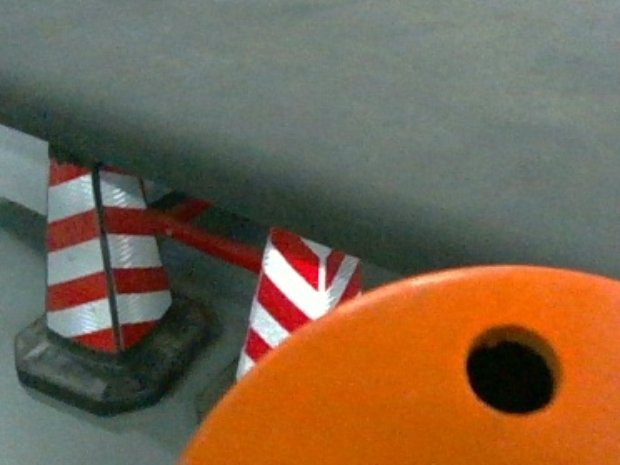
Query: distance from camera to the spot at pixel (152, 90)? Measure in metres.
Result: 0.849 meters
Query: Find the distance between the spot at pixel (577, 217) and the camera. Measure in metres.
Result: 0.632 meters
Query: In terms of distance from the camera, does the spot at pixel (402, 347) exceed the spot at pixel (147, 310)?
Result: No
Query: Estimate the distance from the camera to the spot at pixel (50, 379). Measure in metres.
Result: 1.433 meters
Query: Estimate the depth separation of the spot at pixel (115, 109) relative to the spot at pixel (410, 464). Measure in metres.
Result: 0.741 meters
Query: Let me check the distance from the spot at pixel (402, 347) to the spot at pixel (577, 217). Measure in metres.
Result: 0.602 meters
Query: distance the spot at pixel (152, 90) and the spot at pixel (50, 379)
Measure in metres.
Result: 0.839 meters
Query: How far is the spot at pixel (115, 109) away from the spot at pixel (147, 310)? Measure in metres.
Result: 0.749 meters
